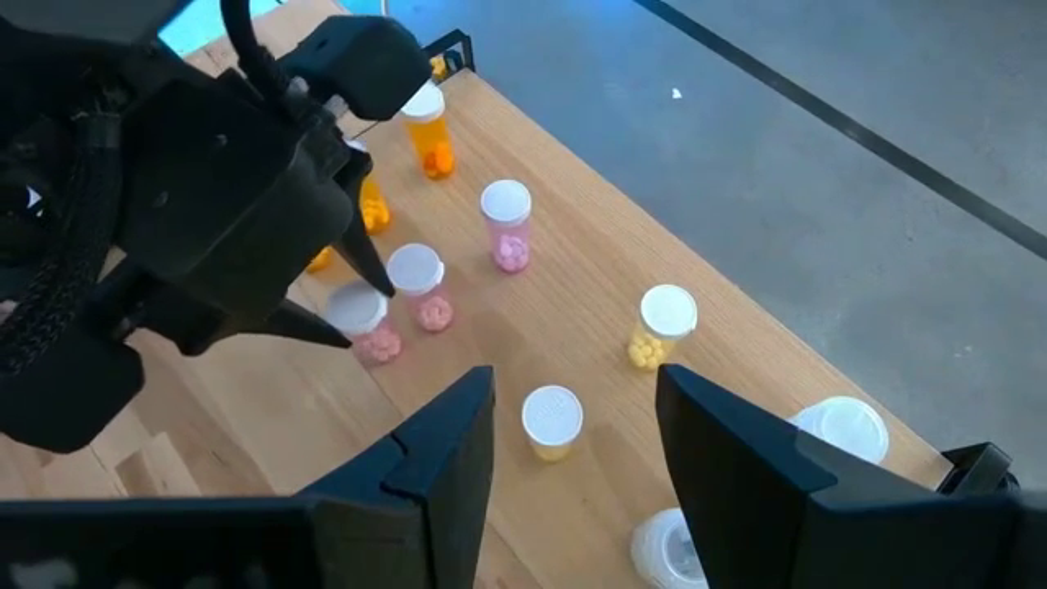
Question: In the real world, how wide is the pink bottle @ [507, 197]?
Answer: I'd estimate 0.022 metres.

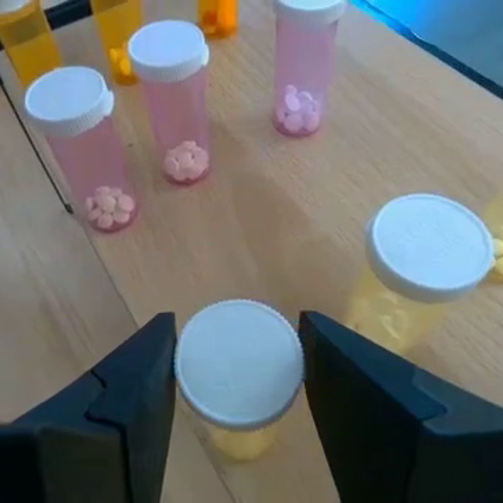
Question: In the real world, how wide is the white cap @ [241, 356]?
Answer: I'd estimate 0.025 metres.

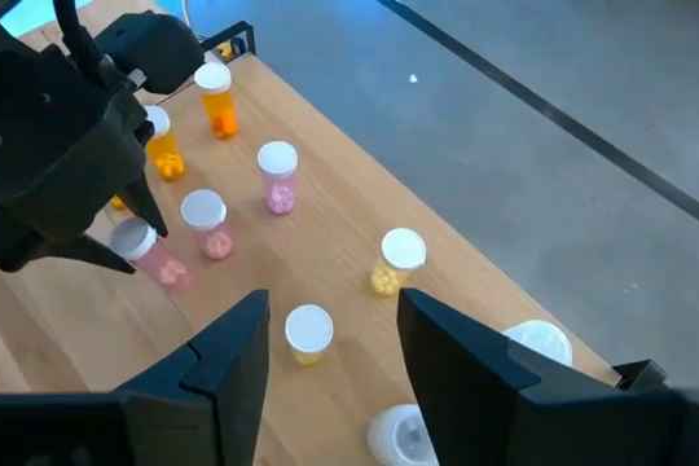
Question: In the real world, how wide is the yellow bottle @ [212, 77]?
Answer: I'd estimate 0.024 metres.

